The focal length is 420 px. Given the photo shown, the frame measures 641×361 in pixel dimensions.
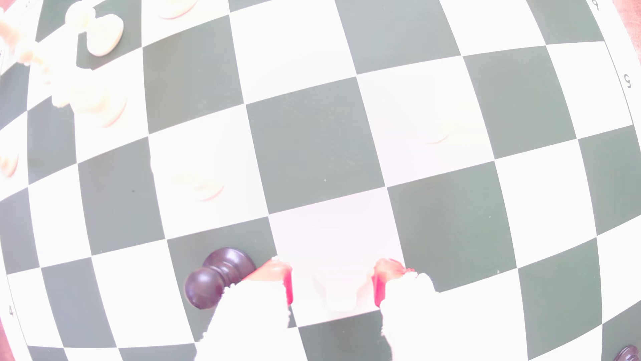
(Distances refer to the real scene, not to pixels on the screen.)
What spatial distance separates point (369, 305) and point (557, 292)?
68 mm

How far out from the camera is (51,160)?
0.132 metres

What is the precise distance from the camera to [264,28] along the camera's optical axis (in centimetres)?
13.2

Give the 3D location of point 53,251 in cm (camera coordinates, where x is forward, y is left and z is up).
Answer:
(13.0, 11.8, -2.6)

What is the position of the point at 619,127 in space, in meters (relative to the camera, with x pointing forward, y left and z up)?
(0.125, -0.114, 0.025)

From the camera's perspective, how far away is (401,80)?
12.9cm

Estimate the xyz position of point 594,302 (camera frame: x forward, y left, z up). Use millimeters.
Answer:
(121, -98, -43)

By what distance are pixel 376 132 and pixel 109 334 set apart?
126mm

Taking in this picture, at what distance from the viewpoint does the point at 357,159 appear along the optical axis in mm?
128

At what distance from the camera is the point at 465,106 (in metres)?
0.127

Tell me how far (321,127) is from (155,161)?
0.058 metres

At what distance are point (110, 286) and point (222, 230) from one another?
5.3 cm

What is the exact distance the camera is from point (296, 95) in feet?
0.425

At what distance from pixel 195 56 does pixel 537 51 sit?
4.90 inches

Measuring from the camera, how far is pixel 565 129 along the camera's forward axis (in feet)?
0.412

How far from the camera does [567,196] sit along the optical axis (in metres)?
0.124

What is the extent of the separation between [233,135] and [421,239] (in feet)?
0.224

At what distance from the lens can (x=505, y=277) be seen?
0.123 m
